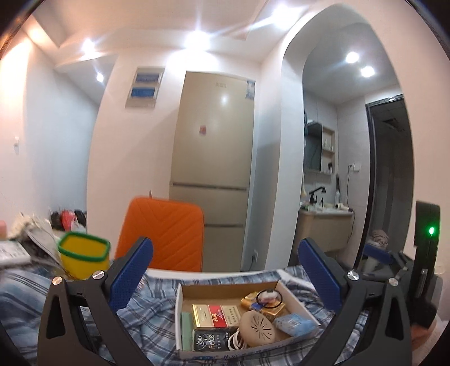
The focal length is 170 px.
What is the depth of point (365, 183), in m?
1.51
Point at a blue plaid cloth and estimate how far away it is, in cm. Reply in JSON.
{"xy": [146, 315], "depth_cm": 22.6}
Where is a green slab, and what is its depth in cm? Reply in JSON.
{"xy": [186, 329], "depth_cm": 22.2}
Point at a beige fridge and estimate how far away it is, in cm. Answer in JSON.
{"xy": [214, 174], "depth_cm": 109.2}
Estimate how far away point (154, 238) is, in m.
0.63
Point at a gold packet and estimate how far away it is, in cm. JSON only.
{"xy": [267, 307], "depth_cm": 28.3}
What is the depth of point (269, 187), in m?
1.40
